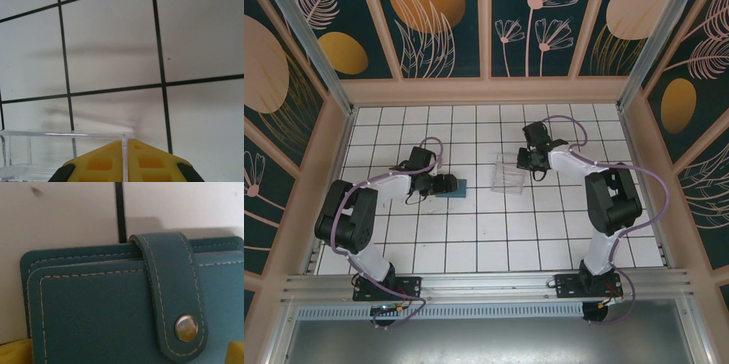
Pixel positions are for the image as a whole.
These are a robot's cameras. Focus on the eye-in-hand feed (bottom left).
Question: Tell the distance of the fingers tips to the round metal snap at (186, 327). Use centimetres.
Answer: It's 2.3 cm.

